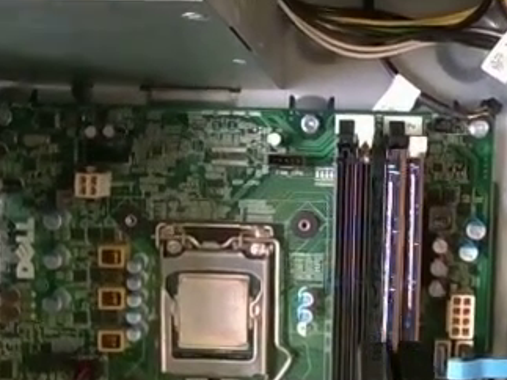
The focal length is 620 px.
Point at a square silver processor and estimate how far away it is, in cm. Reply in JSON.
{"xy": [214, 300], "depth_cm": 26.5}
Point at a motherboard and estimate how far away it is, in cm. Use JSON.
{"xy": [162, 269], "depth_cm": 26.5}
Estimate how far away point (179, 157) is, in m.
0.267
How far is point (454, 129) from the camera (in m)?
0.266
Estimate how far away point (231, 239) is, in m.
0.265
